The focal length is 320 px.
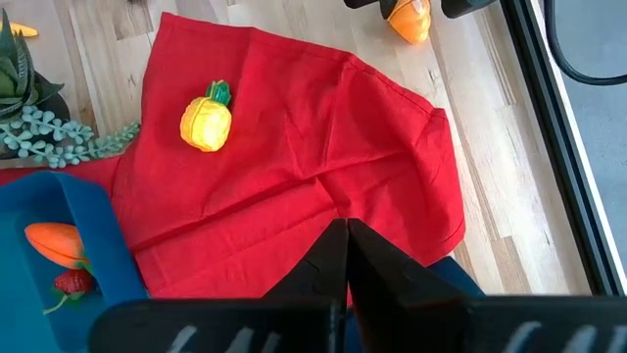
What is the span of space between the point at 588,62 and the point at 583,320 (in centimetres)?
169.6

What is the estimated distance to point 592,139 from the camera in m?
1.247

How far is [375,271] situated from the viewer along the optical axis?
6.9 centimetres

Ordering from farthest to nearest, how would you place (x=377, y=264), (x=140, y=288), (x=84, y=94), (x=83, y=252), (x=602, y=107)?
(x=602, y=107), (x=84, y=94), (x=140, y=288), (x=83, y=252), (x=377, y=264)

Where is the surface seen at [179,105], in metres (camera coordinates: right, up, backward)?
(-0.158, 0.081, -0.358)

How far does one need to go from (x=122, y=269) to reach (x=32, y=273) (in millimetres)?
116

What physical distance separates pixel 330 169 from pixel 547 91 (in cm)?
26.5

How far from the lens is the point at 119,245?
33.1cm

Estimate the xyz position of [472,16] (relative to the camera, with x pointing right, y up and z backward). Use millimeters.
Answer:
(184, 193, -378)

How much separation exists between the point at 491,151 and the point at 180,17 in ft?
1.298

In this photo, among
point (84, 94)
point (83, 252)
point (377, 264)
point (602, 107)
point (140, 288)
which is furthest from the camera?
point (602, 107)

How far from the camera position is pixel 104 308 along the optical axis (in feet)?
1.135

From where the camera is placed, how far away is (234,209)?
35.0cm

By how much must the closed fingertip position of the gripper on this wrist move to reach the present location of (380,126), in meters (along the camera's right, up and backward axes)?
(0.058, 0.075, -0.244)

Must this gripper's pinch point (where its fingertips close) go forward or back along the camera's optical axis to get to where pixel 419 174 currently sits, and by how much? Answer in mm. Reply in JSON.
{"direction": "forward", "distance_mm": 233}

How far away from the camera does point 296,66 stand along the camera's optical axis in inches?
14.39

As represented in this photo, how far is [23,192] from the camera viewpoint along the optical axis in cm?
30.7

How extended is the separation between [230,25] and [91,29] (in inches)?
6.36

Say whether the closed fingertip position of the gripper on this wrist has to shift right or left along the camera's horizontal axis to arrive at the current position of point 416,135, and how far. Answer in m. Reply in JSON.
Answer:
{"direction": "right", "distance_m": 0.095}

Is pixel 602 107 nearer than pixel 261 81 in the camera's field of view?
No

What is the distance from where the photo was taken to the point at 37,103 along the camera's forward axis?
0.976ft

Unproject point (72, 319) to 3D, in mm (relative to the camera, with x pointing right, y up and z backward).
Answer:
(-272, -156, -344)

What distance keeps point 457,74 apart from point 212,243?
0.342 metres

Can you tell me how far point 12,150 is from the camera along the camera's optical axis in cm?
30.2

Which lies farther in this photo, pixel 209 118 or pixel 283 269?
pixel 283 269

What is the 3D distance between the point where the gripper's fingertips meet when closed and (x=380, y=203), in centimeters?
25.5

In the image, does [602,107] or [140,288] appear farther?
[602,107]
